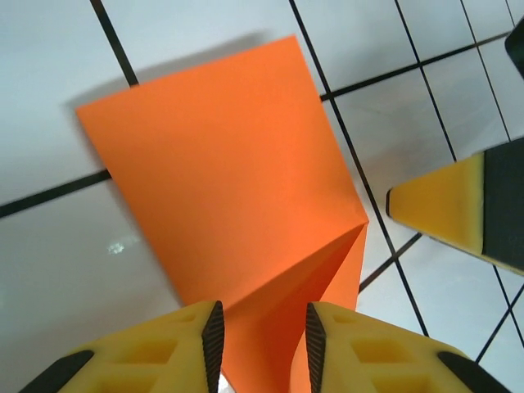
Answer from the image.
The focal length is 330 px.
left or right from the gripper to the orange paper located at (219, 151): Left
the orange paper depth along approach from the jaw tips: 5.7 cm
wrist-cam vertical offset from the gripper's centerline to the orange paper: Up 3.1 cm
